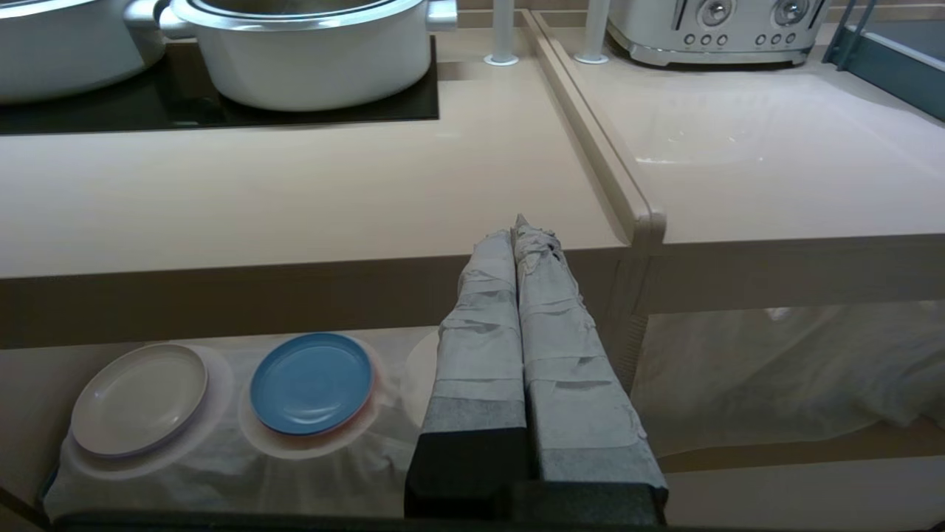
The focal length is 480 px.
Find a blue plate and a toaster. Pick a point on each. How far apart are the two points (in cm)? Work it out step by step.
Blue plate: at (313, 379), depth ≈ 78.9 cm
Toaster: at (713, 32), depth ≈ 68.9 cm
Offset across the image ≈ 81.6 cm
Depth offset = 78.9 - 68.9 = 10.0 cm
Straight-line distance = √(offset across the image² + depth offset²) = √(81.6² + 10.0²) = 82.2 cm
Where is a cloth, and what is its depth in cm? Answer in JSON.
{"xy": [776, 375], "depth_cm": 74.0}
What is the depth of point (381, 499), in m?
0.733
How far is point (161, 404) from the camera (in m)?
0.753
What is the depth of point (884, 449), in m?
0.771
